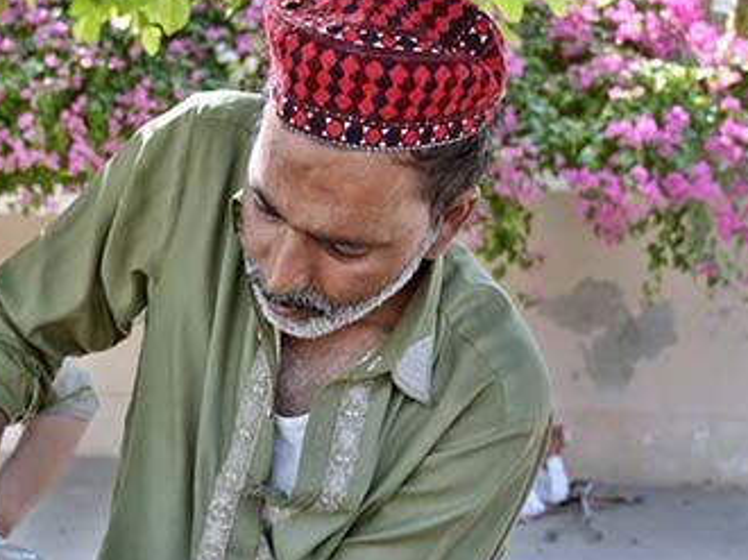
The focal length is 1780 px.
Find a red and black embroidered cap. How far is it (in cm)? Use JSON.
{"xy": [381, 55], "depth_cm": 158.0}
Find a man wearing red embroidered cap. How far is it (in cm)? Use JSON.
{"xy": [261, 463], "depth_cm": 184.5}
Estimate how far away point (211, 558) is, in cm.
187.8
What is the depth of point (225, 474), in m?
1.856
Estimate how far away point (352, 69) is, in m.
1.583
